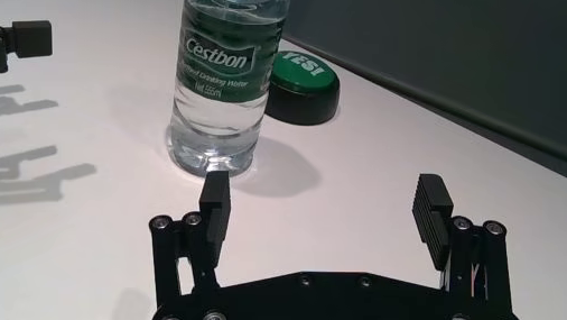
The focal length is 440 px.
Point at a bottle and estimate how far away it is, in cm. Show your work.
Position in the image: (234, 25)
Edges: (183, 9), (284, 21)
Apparent size = sqrt((284 - 183)^2 + (21 - 9)^2) = 102 px
Actual size ≈ 5.5 cm
Depth = focal length * actual size / apparent size = 440 * 5.5 / 102 = 23.7 cm
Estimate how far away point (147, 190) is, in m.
0.28
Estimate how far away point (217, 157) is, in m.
0.29
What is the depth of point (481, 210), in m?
0.34
